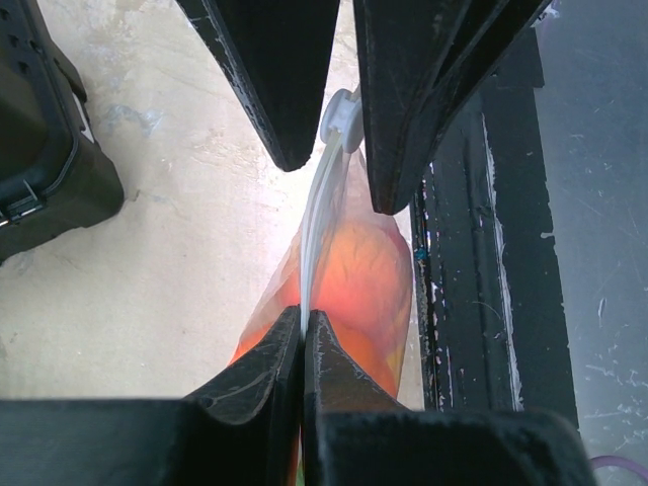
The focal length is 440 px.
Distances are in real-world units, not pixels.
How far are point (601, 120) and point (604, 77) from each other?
4.7 centimetres

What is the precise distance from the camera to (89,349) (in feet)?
1.252

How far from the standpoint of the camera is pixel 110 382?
37.5cm

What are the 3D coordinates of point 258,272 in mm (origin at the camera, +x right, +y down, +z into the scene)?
(-58, 27, 391)

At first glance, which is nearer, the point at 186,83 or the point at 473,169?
the point at 473,169

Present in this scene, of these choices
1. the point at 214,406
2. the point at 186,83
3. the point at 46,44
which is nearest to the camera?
the point at 214,406

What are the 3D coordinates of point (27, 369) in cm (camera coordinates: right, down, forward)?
(-25.8, 11.0, 38.0)

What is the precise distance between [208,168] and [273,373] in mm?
354

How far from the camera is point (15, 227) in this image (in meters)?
0.306

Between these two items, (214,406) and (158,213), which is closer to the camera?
(214,406)

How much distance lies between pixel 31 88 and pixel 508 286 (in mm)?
392

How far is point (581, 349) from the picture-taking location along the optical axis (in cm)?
36.0

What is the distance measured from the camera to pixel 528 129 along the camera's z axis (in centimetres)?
40.4

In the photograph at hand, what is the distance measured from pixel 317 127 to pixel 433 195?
28.7 cm

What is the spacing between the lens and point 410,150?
3.63 inches

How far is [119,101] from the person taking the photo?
0.434 meters

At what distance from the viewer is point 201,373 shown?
0.374 m
